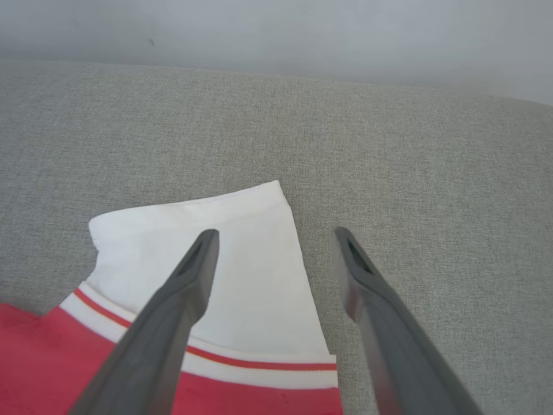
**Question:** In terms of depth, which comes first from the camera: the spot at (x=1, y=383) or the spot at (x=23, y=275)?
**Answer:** The spot at (x=1, y=383)

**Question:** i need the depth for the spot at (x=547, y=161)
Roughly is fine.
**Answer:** 22cm

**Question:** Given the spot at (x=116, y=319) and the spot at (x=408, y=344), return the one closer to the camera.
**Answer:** The spot at (x=408, y=344)

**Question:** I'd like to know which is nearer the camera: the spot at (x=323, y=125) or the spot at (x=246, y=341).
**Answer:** The spot at (x=246, y=341)

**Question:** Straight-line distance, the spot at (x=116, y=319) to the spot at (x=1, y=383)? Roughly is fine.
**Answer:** 6cm

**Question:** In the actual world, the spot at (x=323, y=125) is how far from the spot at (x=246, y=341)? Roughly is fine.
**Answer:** 17cm

